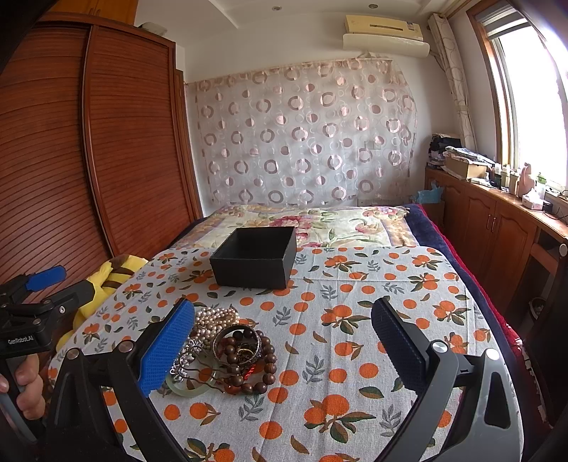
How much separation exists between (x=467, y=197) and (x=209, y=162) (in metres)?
2.484

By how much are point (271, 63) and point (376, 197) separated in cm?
176.1

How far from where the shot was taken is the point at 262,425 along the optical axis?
15.2 centimetres

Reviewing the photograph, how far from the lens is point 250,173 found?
7.276 feet

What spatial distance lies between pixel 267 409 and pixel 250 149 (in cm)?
224.6

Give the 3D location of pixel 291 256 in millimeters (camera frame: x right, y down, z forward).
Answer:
(16, 30, 392)

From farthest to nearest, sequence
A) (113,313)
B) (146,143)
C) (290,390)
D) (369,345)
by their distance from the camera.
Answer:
(146,143) > (113,313) > (369,345) > (290,390)

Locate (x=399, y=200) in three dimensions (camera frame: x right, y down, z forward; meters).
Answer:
(1.197, -0.396, 1.991)

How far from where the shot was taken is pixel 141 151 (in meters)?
0.939

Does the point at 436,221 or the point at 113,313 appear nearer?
the point at 113,313

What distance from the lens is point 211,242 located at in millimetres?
1113

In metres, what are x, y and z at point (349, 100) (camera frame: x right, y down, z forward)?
(0.631, -1.322, 1.713)

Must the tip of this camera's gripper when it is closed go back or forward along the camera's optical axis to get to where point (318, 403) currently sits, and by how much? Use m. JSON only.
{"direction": "forward", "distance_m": 0.041}

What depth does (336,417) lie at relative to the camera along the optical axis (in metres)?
0.152

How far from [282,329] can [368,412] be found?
0.510 ft

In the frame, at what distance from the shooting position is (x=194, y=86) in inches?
73.14

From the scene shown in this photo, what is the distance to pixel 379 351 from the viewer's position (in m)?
0.214

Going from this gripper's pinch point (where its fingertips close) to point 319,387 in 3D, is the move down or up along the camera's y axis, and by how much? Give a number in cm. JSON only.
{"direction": "down", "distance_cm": 11.6}

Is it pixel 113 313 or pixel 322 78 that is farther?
pixel 322 78

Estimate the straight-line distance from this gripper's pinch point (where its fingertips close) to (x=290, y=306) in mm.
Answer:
190

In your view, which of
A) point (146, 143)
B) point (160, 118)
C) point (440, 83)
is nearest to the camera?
point (146, 143)

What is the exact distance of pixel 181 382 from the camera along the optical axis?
0.197 m

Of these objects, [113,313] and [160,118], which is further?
[160,118]

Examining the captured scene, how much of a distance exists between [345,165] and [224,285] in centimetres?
196.9

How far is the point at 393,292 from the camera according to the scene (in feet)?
0.987

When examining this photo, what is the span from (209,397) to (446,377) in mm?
229

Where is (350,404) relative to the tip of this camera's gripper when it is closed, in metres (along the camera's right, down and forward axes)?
(0.066, 0.126, 0.033)
